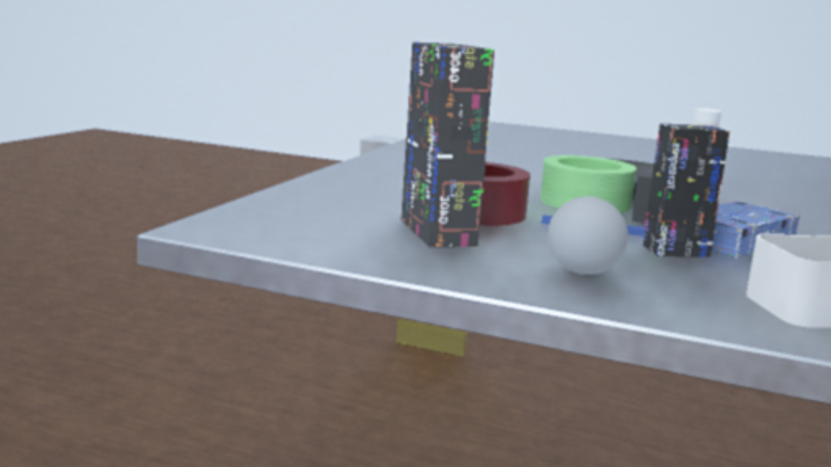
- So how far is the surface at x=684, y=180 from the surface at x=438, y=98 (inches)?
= 9.6
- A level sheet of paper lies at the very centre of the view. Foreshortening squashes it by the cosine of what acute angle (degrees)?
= 74
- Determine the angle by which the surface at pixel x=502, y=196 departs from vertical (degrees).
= 0
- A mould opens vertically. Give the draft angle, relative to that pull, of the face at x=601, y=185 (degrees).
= 0
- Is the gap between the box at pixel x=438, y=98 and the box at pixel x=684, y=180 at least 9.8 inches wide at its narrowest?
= no
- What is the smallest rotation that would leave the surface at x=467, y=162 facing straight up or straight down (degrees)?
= 90
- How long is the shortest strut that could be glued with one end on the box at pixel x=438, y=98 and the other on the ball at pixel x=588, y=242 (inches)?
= 2.8
